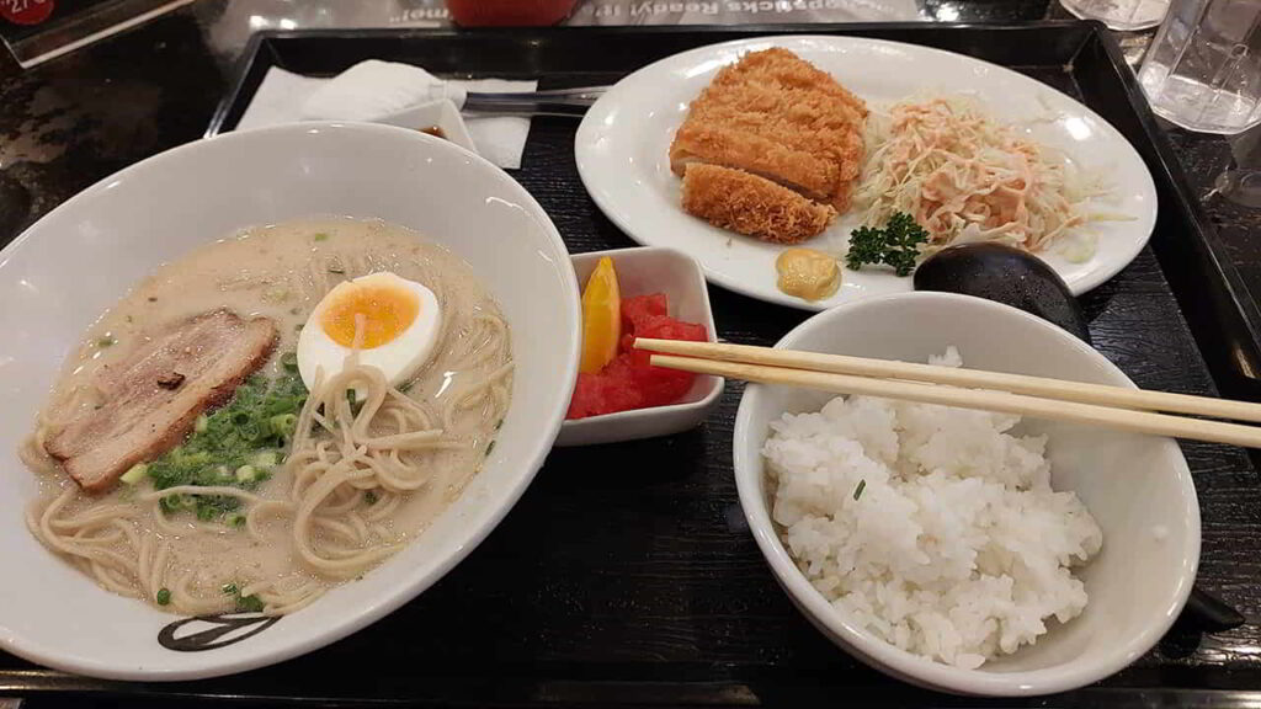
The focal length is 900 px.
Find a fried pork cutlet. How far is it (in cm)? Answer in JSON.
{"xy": [776, 137], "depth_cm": 40.4}
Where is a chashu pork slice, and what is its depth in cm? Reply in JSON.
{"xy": [160, 394], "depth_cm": 27.8}
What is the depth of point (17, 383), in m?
0.27
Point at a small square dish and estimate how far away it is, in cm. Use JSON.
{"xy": [682, 308], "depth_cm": 32.5}
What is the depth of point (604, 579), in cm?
27.8
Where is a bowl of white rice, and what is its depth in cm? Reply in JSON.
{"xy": [964, 508], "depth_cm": 23.8}
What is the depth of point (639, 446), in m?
0.30
